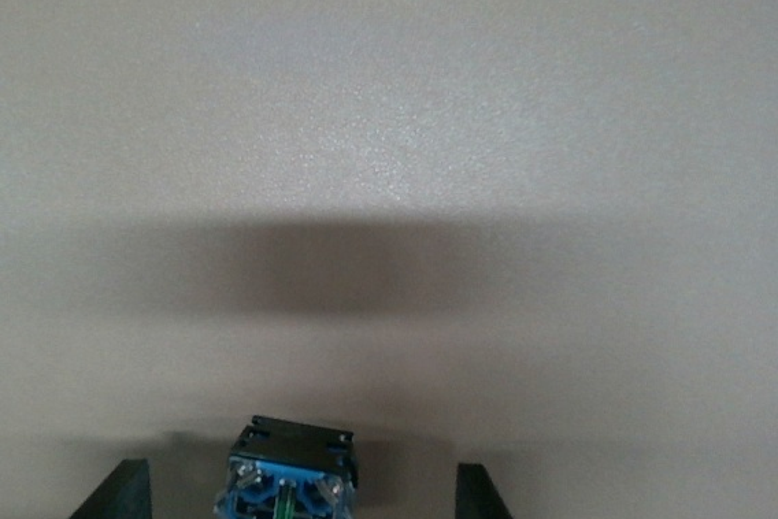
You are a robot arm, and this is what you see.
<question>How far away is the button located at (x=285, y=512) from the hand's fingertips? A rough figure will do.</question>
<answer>3 centimeters</answer>
